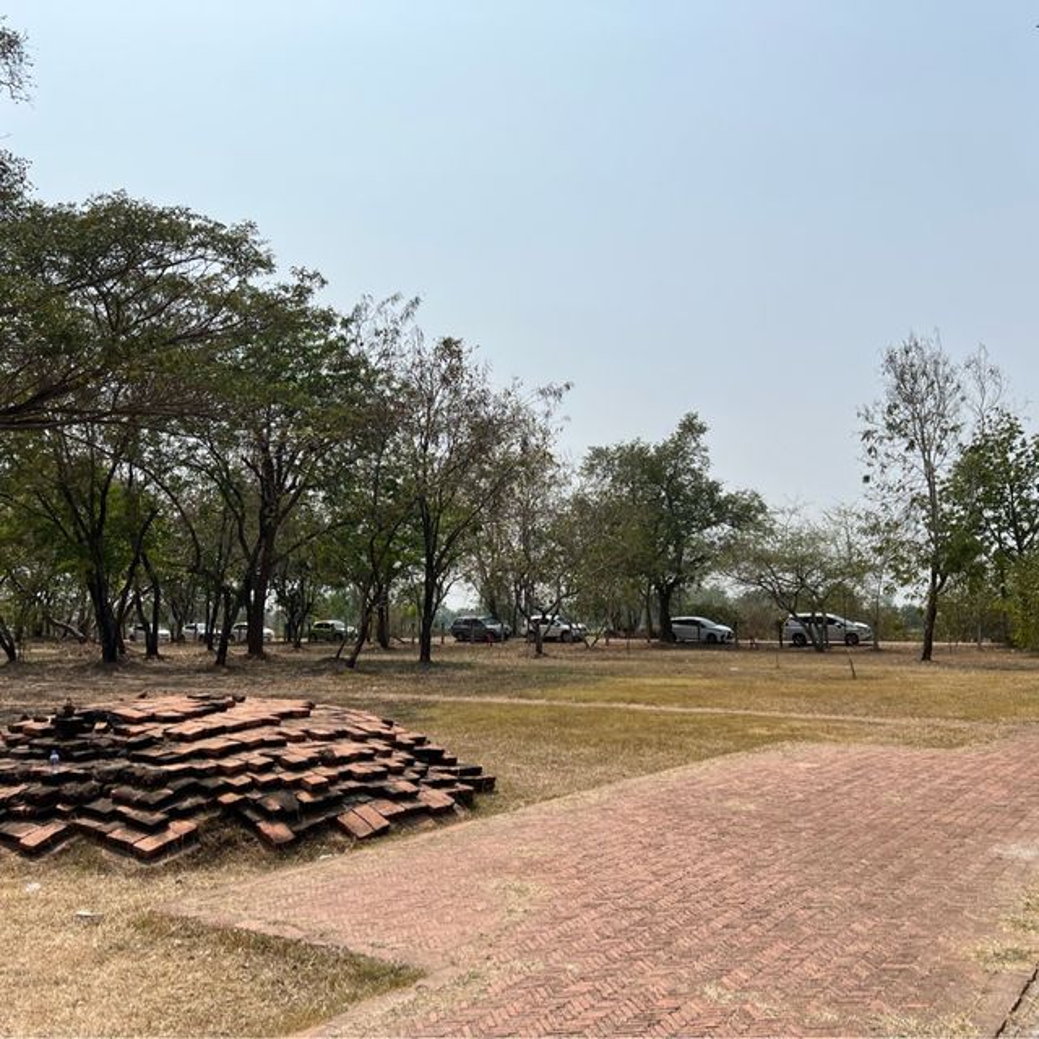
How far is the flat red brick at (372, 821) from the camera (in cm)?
818.8
